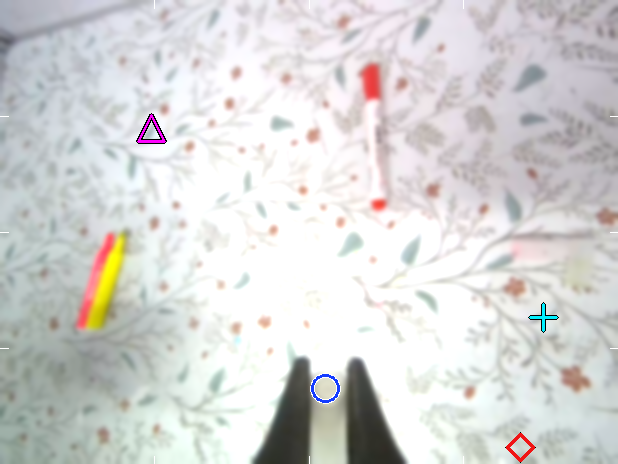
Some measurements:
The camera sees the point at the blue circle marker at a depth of 9 cm.
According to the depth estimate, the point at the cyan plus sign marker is 20 cm from the camera.
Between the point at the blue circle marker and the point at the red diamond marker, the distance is 23 cm.
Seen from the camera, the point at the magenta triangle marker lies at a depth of 38 cm.
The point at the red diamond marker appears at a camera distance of 20 cm.
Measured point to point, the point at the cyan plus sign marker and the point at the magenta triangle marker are 50 cm apart.
